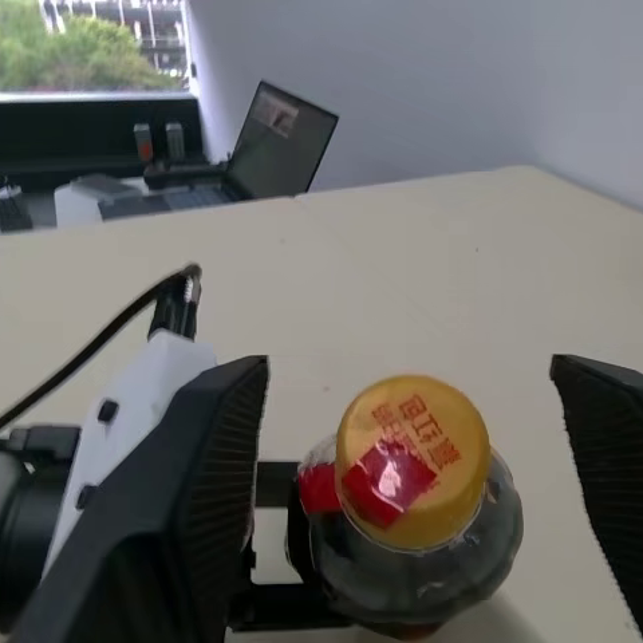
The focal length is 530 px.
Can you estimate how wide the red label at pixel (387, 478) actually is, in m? 0.016 m or so.
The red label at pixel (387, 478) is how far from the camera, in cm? It's roughly 10.2 cm from the lens.
